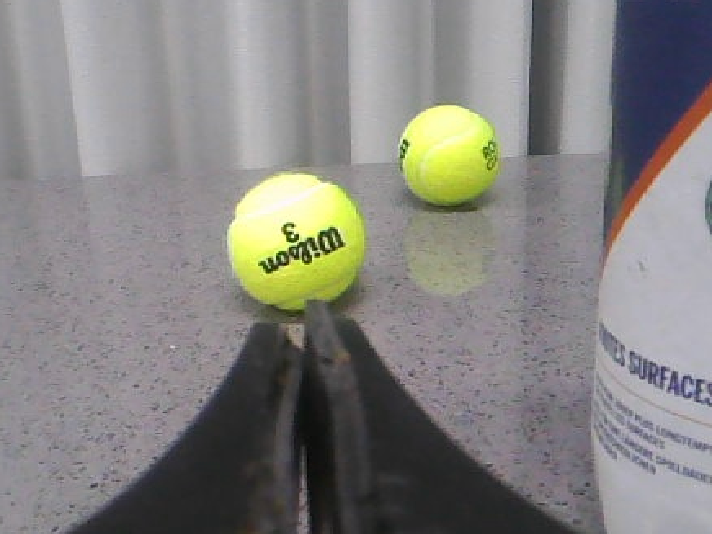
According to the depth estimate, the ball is 36.7 centimeters from the camera.
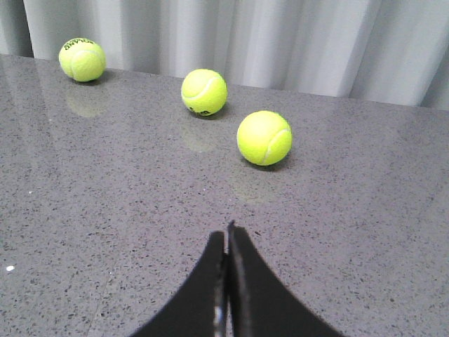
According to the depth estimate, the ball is 39.1 centimeters from the camera.
